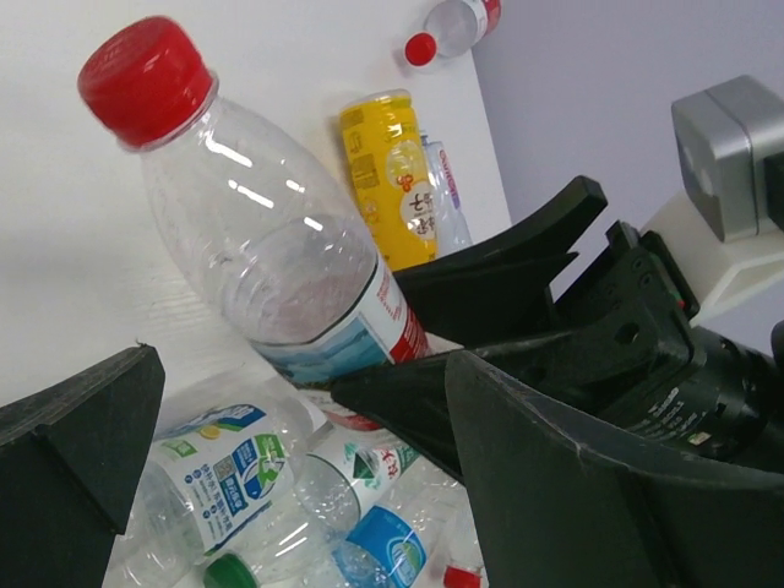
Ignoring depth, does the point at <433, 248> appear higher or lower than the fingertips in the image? The point at <433, 248> is higher in the image.
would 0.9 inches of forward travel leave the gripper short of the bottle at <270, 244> yes
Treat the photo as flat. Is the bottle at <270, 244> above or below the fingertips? In the photo, the bottle at <270, 244> is above the fingertips.
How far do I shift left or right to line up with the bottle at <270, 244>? I'd say 0.4 inches to the left.
